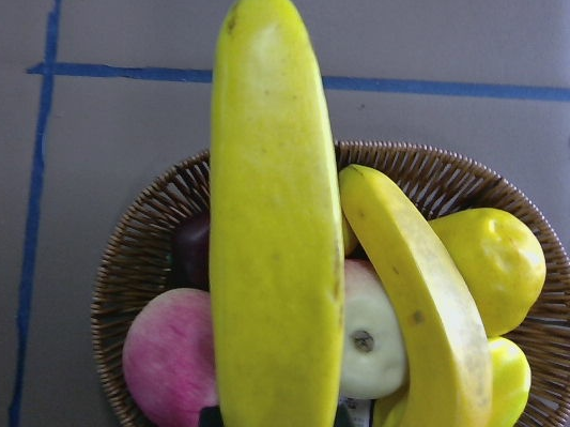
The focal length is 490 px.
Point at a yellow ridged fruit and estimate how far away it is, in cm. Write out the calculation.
Pixel: (276, 272)
Edges: (211, 204), (339, 204)
Span in the image = 339 − 211 = 128 px
True span ≈ 3.6 cm
Distance from the camera = focal length × true span ÷ span in the image = 490 × 3.6 ÷ 128 = 13.8 cm
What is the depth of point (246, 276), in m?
0.128
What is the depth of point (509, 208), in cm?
32.3
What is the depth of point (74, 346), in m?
0.364
